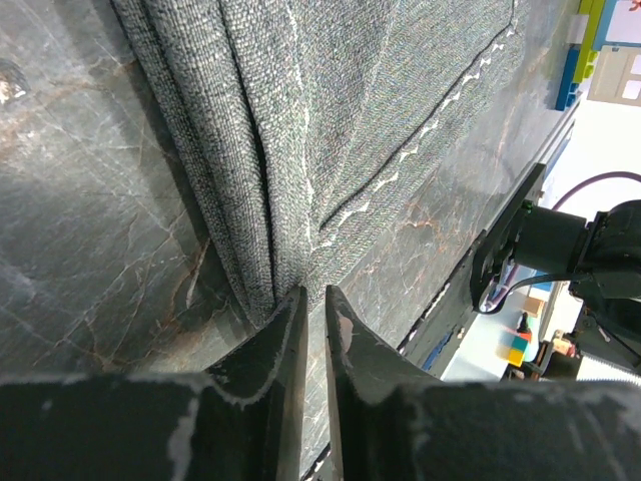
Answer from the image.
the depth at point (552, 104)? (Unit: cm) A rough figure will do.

46 centimeters

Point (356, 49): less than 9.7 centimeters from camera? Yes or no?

no

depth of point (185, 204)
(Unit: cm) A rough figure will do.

11 centimeters

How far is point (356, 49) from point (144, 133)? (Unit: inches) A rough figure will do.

3 inches

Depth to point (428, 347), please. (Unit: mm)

342 millimeters

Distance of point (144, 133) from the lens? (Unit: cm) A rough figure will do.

9 centimeters

